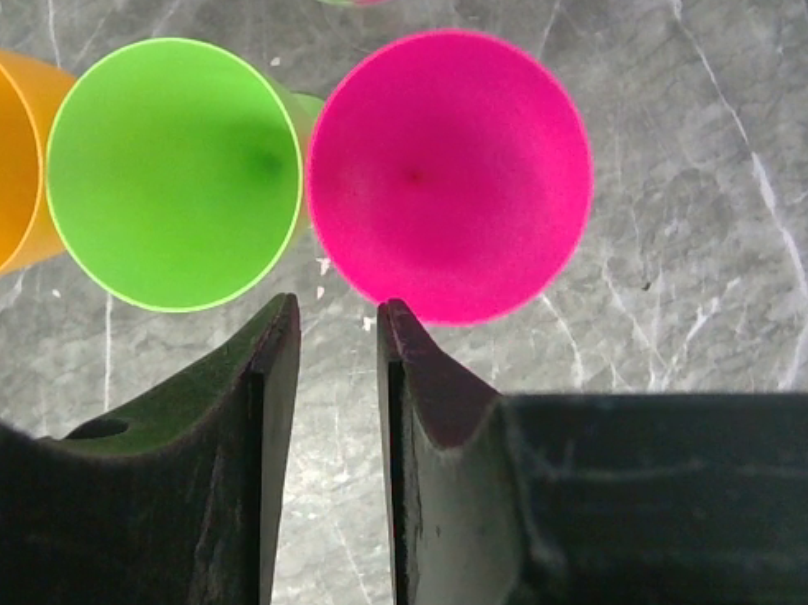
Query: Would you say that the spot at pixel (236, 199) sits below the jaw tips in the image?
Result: no
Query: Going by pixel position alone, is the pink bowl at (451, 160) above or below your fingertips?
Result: above
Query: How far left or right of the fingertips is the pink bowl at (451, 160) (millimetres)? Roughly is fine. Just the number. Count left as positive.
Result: -32
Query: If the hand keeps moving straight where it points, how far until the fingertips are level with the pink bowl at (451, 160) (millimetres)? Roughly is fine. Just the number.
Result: 71
